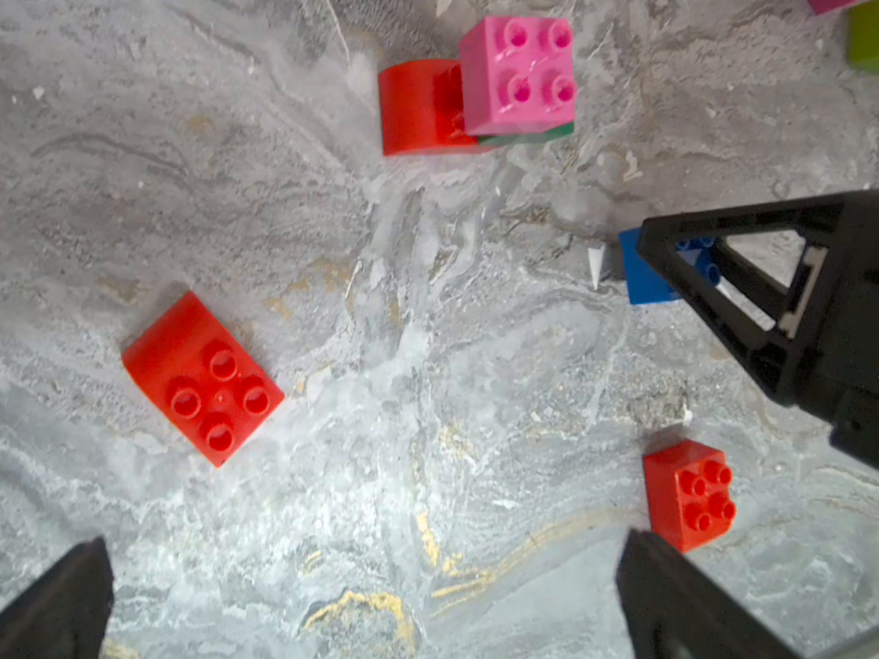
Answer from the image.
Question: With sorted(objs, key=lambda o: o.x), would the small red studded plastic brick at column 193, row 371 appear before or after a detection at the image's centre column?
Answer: before

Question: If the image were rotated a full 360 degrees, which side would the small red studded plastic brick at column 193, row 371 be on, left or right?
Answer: left

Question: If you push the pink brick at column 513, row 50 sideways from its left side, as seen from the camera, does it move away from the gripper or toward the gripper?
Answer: away from the gripper

